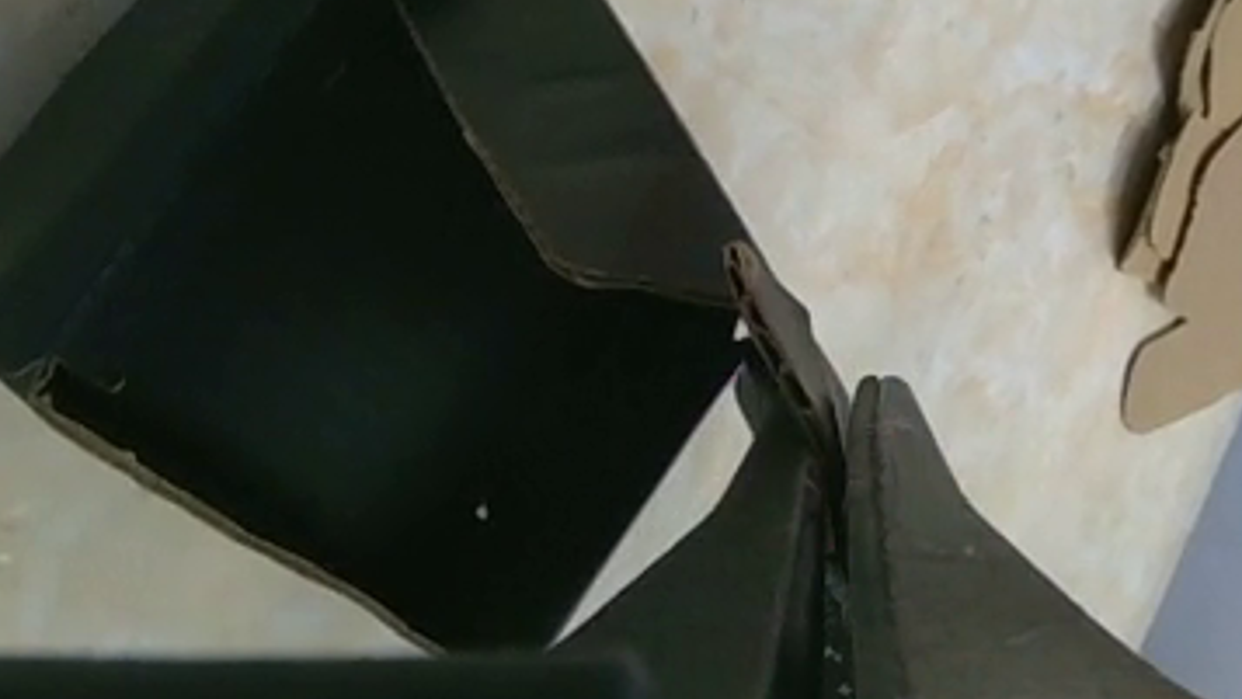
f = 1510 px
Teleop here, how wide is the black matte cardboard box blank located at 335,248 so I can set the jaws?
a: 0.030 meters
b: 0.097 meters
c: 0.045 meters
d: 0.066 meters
b
